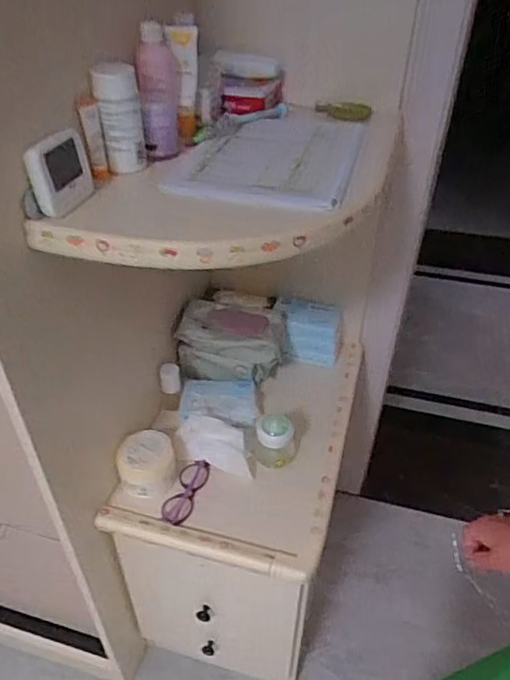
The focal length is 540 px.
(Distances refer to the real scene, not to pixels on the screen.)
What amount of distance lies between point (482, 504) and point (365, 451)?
16.42 inches

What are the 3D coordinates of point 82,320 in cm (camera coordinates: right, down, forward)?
(-32.3, -3.7, 100.6)

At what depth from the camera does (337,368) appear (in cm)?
111.7

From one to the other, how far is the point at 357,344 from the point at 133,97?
0.68 metres

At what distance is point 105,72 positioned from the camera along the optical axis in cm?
60.7

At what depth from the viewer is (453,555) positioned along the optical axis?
1337 mm

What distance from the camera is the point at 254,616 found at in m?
0.98

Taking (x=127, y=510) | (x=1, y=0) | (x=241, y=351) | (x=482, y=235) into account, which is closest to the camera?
(x=1, y=0)

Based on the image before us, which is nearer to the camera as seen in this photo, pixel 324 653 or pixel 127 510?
pixel 127 510

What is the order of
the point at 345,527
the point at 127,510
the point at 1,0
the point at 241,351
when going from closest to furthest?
the point at 1,0
the point at 127,510
the point at 241,351
the point at 345,527

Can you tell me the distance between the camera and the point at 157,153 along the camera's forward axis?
2.307 feet

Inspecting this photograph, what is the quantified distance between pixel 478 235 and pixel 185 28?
201.0 cm

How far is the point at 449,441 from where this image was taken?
5.423 ft

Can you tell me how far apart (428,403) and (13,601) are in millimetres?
1273

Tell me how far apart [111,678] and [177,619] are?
0.871ft

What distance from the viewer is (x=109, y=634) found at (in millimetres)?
1020

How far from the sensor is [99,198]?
62.1 cm

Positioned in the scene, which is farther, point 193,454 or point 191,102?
point 193,454

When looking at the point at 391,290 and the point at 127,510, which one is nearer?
the point at 127,510

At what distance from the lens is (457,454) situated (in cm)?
162.5

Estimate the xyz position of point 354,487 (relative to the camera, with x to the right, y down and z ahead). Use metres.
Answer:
(0.270, 0.403, 1.464)

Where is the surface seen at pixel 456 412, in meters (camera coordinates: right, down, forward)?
(0.641, 0.230, 1.708)

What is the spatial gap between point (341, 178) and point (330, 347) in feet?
1.64
